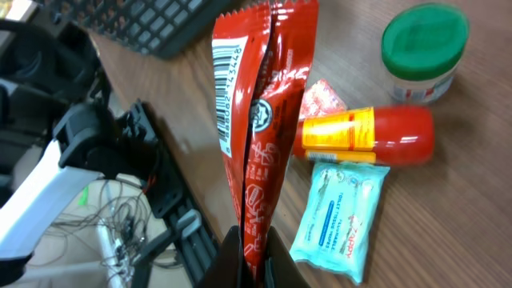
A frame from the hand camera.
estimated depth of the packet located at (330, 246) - 0.270m.
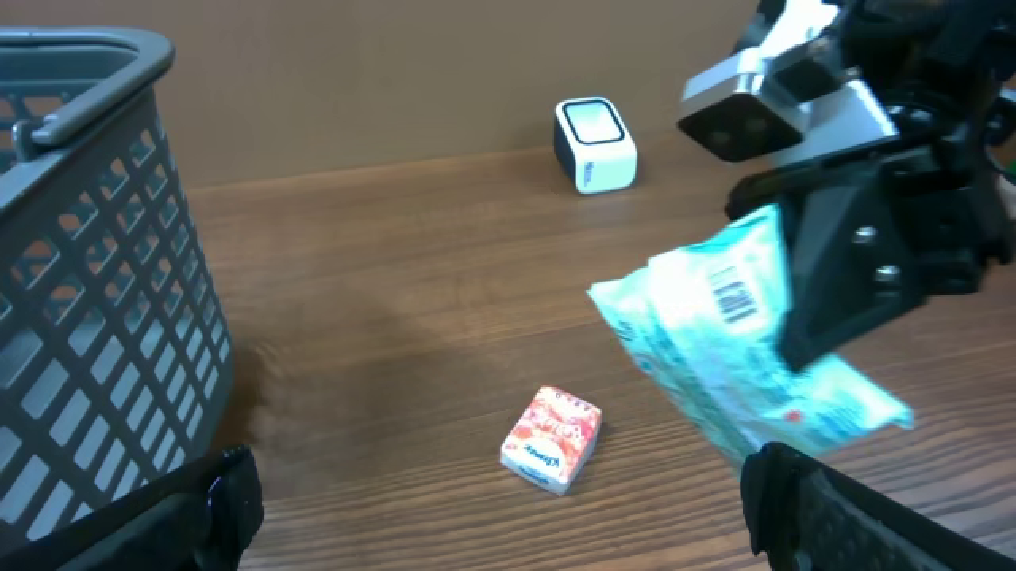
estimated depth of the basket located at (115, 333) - 0.277m.
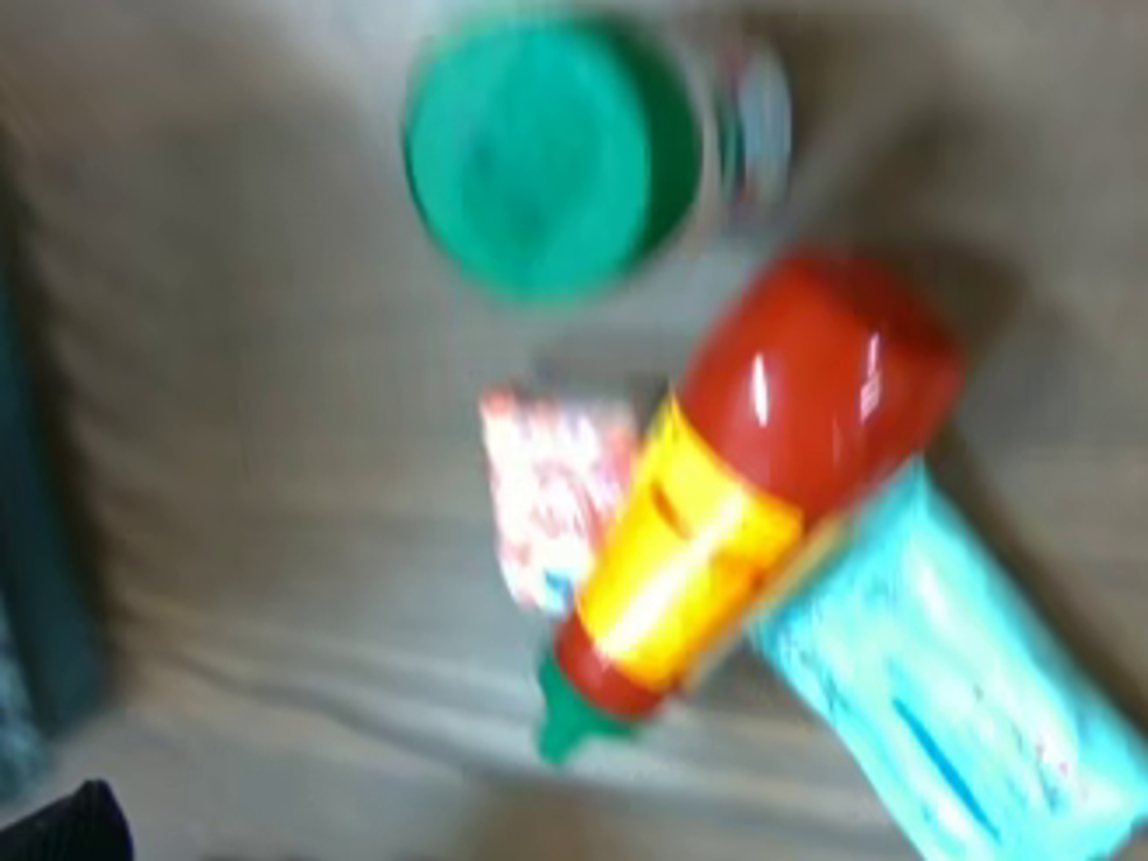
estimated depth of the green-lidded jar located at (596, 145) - 0.242m.
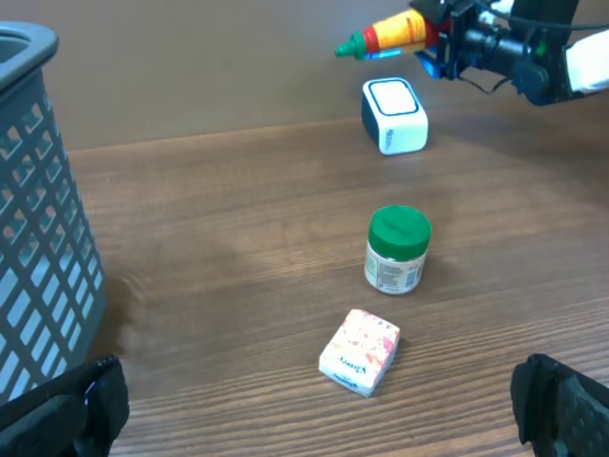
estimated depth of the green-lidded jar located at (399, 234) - 0.439m.
